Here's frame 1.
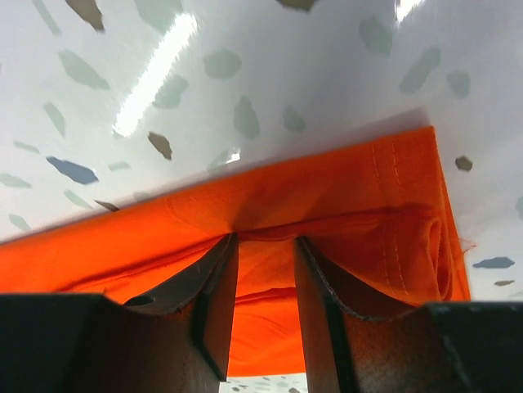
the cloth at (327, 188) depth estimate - 12 centimeters.
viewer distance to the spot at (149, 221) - 15 centimeters.
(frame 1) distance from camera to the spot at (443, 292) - 14 centimeters.
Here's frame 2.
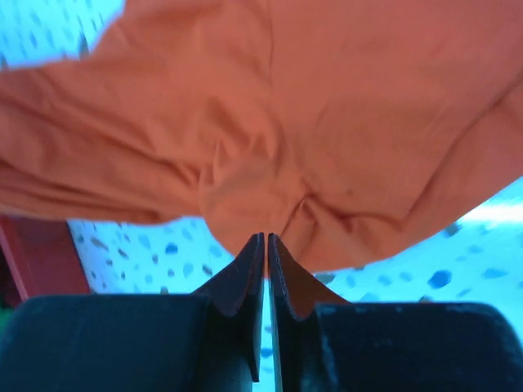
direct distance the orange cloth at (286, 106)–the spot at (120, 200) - 16 centimeters.
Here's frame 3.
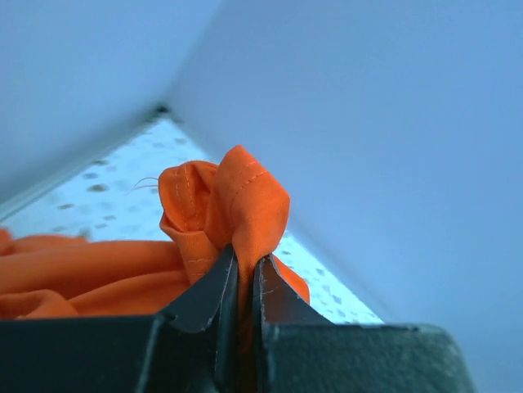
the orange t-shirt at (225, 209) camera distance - 14 centimeters.
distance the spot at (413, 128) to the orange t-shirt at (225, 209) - 53 centimeters.
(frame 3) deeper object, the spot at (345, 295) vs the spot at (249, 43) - The spot at (345, 295).
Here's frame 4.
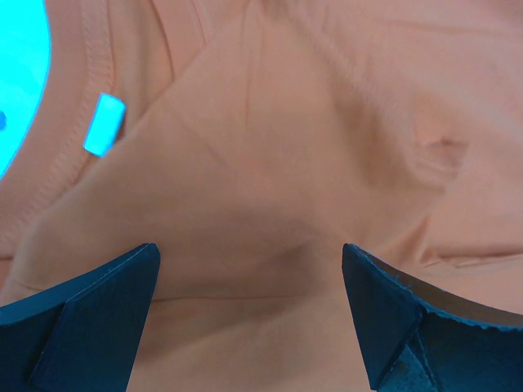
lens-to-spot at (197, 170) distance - 16 centimeters.
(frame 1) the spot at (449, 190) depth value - 12 centimeters.
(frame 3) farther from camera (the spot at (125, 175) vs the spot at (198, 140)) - The spot at (198, 140).
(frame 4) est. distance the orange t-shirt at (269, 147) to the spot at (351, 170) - 5 centimeters.
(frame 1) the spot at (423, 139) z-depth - 10 centimeters.
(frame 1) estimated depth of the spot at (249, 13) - 9 centimeters.
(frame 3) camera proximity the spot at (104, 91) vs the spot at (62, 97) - The spot at (62, 97).
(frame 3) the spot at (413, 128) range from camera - 57 centimeters.
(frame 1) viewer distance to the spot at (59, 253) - 18 centimeters.
